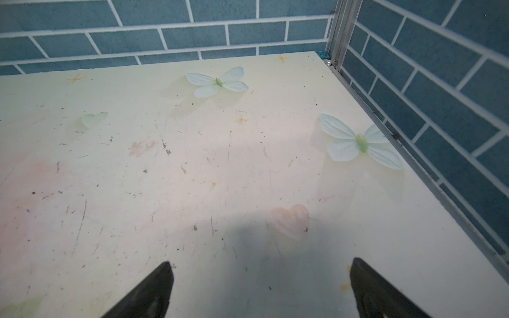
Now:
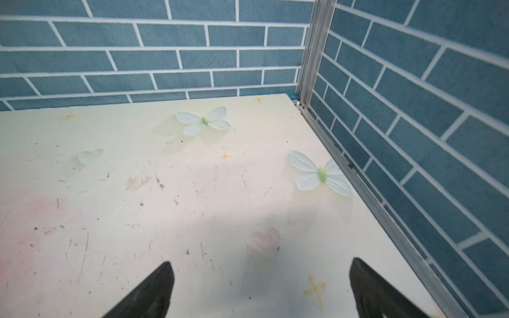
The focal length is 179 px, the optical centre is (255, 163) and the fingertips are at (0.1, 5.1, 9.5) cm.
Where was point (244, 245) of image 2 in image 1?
[263, 223]
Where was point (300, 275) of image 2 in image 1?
[335, 264]
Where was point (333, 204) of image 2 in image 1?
[378, 179]
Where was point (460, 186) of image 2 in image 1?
out of view
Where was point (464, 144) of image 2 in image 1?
out of view
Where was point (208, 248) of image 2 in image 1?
[219, 224]
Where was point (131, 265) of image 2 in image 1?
[130, 239]
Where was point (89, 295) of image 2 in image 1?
[83, 270]
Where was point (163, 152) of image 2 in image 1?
[171, 115]
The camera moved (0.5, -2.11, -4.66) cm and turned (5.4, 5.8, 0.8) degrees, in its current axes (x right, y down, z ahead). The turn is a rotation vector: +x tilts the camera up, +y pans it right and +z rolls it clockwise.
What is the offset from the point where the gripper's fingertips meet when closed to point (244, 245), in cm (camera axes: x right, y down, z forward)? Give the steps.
Match in image 1: (263, 223)
Lens distortion: small
With the camera's turn undone = (263, 223) rotated by (-5.4, -5.8, -0.8) degrees = (246, 242)
Disparity in y = 242 - 245 = -3 px, too small to triangulate
Depth by eye: about 20.8 cm
Right of the camera: about -1.3 cm
Down from the camera: about 8.9 cm
From the fingertips = (right, down, depth) - fingertips = (-1.3, 8.9, 20.8) - (0.1, 5.1, 9.5) = (-1.4, 3.8, 11.3) cm
Is that point where the fingertips would close? no
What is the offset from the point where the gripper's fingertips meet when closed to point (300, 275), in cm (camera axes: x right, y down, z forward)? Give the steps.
Match in image 1: (335, 264)
Lens distortion: small
With the camera's turn undone = (335, 264) rotated by (-5.4, -5.8, -0.8) degrees = (320, 282)
Disparity in x = 320 - 300 = 20 px
Pixels from centre = 320 - 255 = 65 px
Depth = (focal length * move right - pixels from centre * move ahead) / disparity = (179 * 0.5 - 65 * (-4.66)) / 20 = (89.5 - (-302.9)) / 20 = 392.4 / 20 = 19.6 cm
Right of the camera: about 4.8 cm
Down from the camera: about 11.4 cm
From the fingertips = (right, down, depth) - fingertips = (4.8, 11.4, 19.6) - (0.1, 5.1, 9.5) = (4.7, 6.3, 10.1) cm
Is that point where the fingertips would close? no
